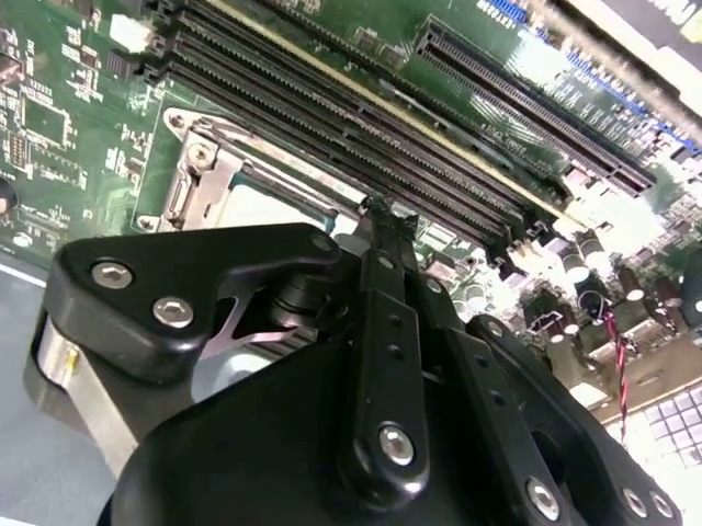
> Tell me the depth offset from the point at 229,481 to the point at 653,124. Roughly is fine.
~8 centimetres
> Tell me the depth offset from the point at 128,377 to the point at 548,71. Roughly is fine.
~6 centimetres
> Tell me the depth offset from the point at 482,317 to the point at 291,203. Roughly is fine.
~5 centimetres
> Looking at this photo, what's the depth of the point at 99,509? Roughly is fine.
~17 centimetres
> How far is it from the point at 653,124 over to the point at 229,481? Roughly is fine.
~15 centimetres
> Distance of the point at 128,377 relative to the point at 291,203? Roughly is fine.
~10 centimetres
> Using depth, how far is the point at 482,317 from the point at 548,71? Roughly is fine.
~8 centimetres
